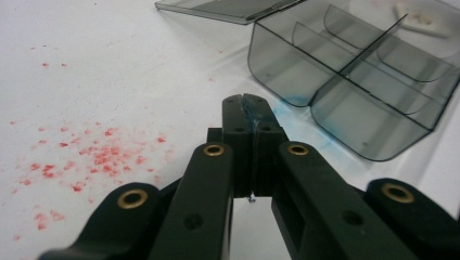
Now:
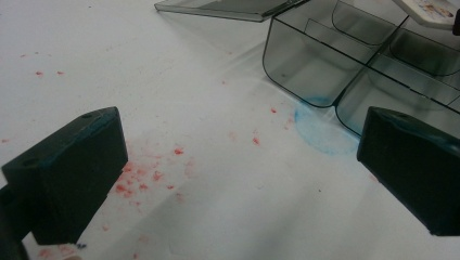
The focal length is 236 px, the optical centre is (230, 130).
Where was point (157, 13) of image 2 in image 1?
[157, 11]
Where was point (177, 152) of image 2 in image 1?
[160, 140]
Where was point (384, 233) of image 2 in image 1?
hidden
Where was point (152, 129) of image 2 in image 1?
[140, 119]
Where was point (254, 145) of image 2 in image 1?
hidden
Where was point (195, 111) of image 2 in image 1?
[181, 104]
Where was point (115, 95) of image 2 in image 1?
[110, 87]
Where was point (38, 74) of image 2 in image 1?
[44, 65]
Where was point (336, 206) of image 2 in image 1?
hidden
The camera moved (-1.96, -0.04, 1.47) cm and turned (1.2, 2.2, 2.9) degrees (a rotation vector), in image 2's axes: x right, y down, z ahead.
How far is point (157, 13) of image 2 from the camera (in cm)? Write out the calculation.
In image 1: (157, 11)
Lens distortion: small
With the camera's turn undone = (157, 11) rotated by (-1.2, -2.2, -2.9) degrees = (142, 20)
Shift in x = 142 − 157 = -15 px
Pixels from centre = 142 − 230 = -88 px
Depth = (focal length × move right − pixels from centre × move ahead) / shift = (236 × (-1.96) − (-88) × 1.47) / (-15) = (-462.56 − (-129.36)) / (-15) = -333.2 / (-15) = 22.2 cm
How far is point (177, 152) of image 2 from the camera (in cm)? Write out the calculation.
In image 1: (160, 140)
Lens distortion: small
With the camera's turn undone = (160, 140) rotated by (-1.2, -2.2, -2.9) degrees = (151, 149)
Shift in x = 151 − 177 = -26 px
Pixels from centre = 151 − 230 = -79 px
Depth = (focal length × move right − pixels from centre × move ahead) / shift = (236 × (-1.96) − (-79) × 1.47) / (-26) = (-462.56 − (-116.13)) / (-26) = -346.43 / (-26) = 13.3 cm
